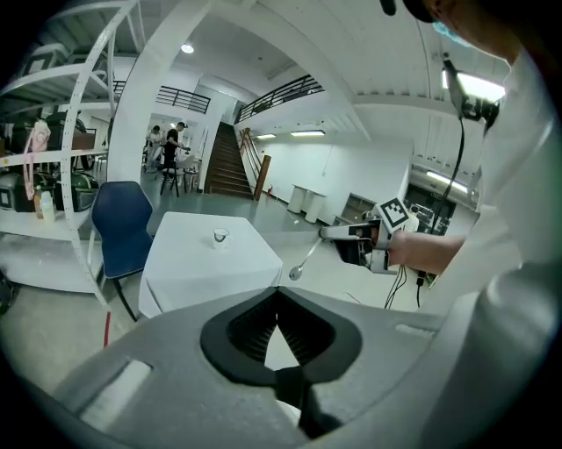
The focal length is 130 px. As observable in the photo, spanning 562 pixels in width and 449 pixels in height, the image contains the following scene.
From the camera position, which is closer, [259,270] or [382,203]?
[382,203]

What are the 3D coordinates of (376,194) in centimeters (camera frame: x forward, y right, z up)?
(251.4, 214.9, 63.1)

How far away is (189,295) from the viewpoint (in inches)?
17.30

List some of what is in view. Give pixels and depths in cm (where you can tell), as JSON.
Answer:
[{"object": "spoon", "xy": [304, 260]}, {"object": "cup", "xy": [220, 234], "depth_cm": 59.7}]

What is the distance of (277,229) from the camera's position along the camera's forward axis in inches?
88.25

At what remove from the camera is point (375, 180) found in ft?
8.266

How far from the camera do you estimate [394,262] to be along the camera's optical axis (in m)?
0.215

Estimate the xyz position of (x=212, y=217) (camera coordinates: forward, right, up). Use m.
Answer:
(0.931, -0.495, 0.036)

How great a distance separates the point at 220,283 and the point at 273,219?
84.96 inches

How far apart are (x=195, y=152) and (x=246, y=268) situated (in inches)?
191.84

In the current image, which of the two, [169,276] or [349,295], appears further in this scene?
[349,295]

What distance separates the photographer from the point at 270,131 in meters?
4.635

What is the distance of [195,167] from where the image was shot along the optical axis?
2.763 metres

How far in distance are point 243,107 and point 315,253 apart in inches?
279.51

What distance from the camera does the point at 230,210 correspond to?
2334 mm

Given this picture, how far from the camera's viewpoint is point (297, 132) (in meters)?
3.335

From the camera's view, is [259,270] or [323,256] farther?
[323,256]

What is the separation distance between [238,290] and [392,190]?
3.254 meters
